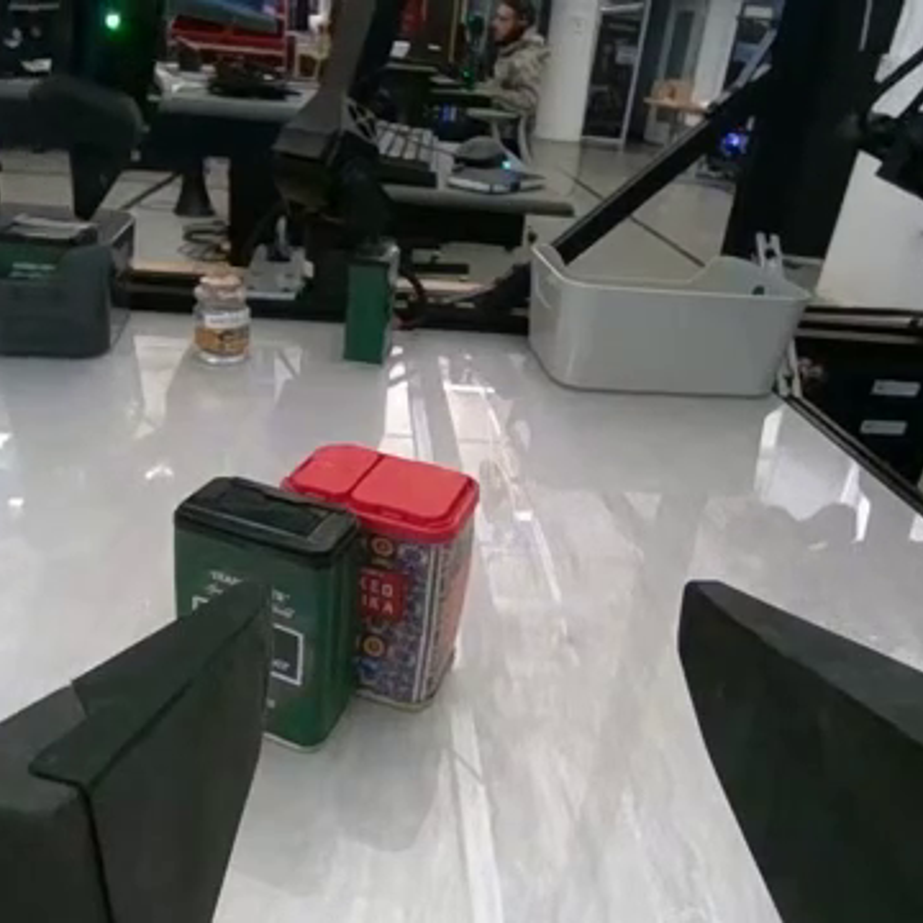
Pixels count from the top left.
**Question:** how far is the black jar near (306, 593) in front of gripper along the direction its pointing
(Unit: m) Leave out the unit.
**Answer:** 0.137

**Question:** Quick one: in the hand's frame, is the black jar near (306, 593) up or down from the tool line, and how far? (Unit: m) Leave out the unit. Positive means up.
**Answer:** -0.071

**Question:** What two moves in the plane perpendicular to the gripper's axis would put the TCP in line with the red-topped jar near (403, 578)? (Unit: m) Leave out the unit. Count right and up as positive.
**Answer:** (-0.011, -0.077)

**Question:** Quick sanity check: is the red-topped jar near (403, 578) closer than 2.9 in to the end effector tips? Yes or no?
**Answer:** No

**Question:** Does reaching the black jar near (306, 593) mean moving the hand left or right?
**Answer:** left

